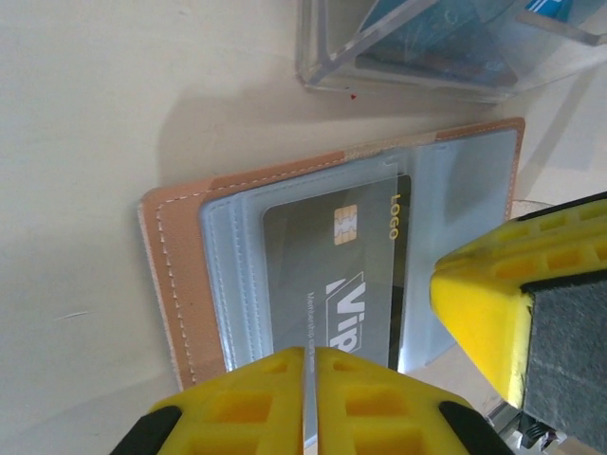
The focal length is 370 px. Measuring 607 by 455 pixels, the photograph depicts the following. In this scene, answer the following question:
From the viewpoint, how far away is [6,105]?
0.066 metres

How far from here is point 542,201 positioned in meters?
0.210

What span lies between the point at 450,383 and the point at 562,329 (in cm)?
13.6

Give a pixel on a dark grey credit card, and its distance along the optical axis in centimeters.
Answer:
[333,275], 11.1 centimeters

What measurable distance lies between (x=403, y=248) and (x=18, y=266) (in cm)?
10.5

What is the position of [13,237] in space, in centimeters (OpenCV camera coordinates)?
(-5.6, 0.2, 7.2)

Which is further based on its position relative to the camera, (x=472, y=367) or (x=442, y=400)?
(x=472, y=367)

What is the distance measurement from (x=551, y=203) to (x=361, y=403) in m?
0.205

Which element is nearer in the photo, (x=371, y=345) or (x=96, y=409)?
(x=96, y=409)

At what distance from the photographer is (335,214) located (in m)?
0.105

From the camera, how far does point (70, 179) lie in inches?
2.93

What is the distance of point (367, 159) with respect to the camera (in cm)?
11.0

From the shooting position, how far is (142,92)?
78 mm

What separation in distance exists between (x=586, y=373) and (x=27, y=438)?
128 millimetres

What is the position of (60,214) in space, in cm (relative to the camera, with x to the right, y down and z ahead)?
(-4.9, -0.2, 7.5)

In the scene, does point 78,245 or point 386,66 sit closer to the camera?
point 78,245

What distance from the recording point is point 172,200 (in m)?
0.085

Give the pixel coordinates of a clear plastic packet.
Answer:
(427, 57)

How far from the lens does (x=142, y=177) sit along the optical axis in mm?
82
